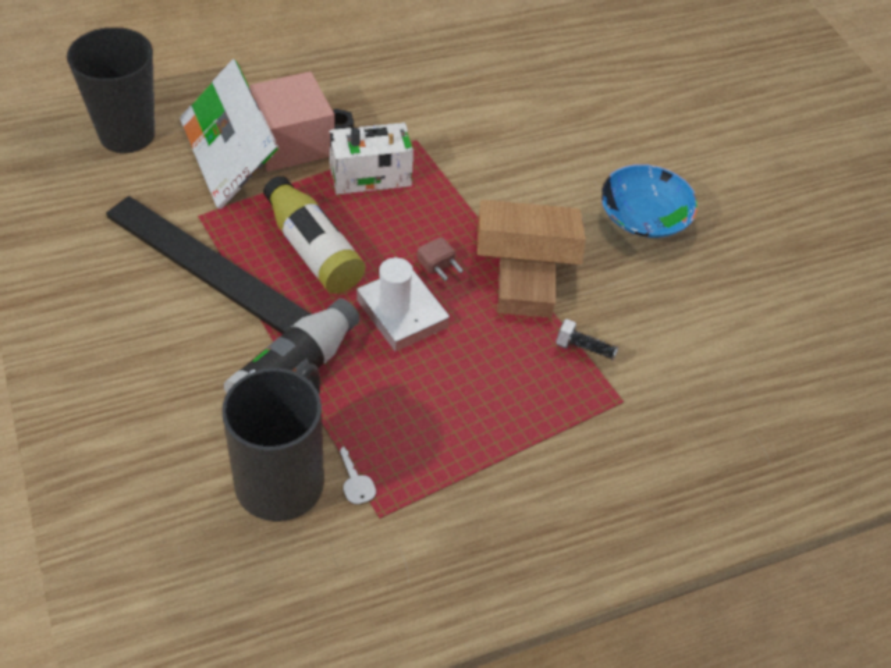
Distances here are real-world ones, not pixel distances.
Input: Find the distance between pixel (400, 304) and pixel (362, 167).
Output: 190 mm.
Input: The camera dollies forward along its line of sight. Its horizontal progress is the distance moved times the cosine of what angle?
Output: 52 degrees.
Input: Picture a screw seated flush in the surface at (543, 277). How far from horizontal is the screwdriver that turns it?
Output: 90 degrees.
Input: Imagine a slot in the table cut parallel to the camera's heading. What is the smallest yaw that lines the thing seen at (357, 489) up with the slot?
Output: 26 degrees.
